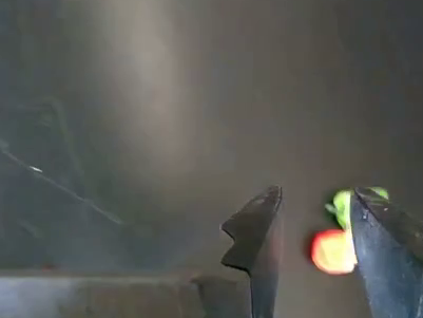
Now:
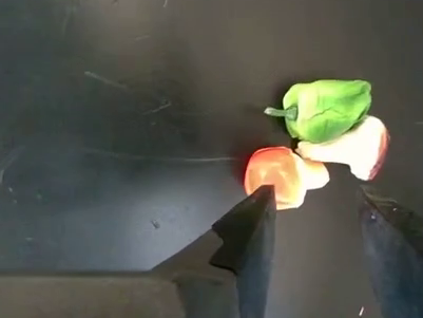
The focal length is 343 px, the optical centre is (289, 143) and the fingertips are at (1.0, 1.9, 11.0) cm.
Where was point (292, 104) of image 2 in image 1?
[340, 202]
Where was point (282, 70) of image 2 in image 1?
[330, 184]
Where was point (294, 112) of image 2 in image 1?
[342, 207]
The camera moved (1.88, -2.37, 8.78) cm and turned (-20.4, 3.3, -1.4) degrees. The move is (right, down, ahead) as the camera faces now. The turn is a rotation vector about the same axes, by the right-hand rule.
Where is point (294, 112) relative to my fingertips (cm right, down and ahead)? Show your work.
Same point in image 1: (342, 207)
Lens distortion: small
Corrected for the turn = (342, 207) rotated by (20.4, -3.3, 1.4) degrees = (322, 85)
Shift in x = 322 - 294 = 28 px
Pixels from centre = 322 - 289 = 33 px
Depth = (focal length × move right - pixels from centre × move ahead) / shift = (343 × 1.88 - 33 × 8.78) / 28 = (644.84 - 289.74) / 28 = 355.1 / 28 = 12.7 cm
Right of the camera = (x - centre x) × depth / focal length = (294 - 289) × 12.7 / 343 = 0.2 cm
Down from the camera = (y - centre y) × depth / focal length = (112 - 143) × 12.7 / 343 = -1.1 cm
From the fingertips = (right, down, depth) - fingertips = (0.2, -1.1, 12.7) - (1.0, 1.9, 11.0) = (-0.8, -3.0, 1.7) cm
Is that point where the fingertips would close? no
